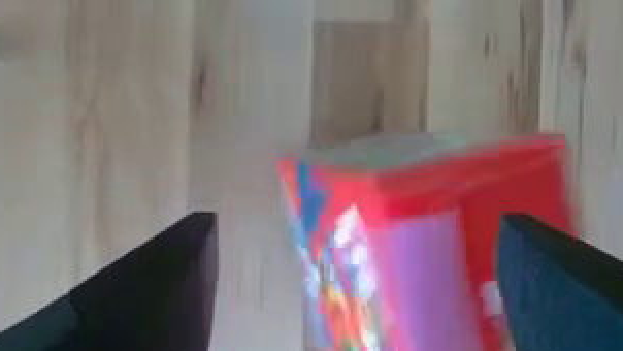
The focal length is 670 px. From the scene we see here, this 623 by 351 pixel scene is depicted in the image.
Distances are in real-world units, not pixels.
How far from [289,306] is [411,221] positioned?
5.32 inches

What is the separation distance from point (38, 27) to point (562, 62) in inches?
7.72

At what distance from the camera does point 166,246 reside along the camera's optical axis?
0.09m

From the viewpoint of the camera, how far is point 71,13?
23.4 centimetres

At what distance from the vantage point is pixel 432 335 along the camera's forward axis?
12.6cm

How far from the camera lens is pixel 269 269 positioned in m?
0.25

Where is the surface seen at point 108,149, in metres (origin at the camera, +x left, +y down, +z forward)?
(0.073, -0.009, 0.240)

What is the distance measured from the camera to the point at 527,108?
0.26 metres

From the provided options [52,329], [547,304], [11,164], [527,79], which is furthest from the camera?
[527,79]

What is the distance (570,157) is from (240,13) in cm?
13.9

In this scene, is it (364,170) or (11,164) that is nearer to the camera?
(364,170)

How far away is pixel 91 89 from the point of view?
237mm

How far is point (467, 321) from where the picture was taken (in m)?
0.13

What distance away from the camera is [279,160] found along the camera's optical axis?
247mm

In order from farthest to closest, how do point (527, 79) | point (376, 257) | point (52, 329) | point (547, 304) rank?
point (527, 79), point (376, 257), point (547, 304), point (52, 329)

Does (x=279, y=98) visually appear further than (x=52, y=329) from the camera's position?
Yes

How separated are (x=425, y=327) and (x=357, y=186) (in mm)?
29

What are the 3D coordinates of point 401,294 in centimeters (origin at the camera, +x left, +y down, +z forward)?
(-1.7, 2.2, 12.6)

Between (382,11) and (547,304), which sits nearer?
(547,304)

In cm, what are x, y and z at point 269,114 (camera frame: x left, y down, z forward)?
(1.6, -2.3, 24.5)

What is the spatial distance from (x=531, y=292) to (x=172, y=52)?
0.580ft

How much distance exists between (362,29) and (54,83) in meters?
0.11

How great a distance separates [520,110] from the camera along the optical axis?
0.26m
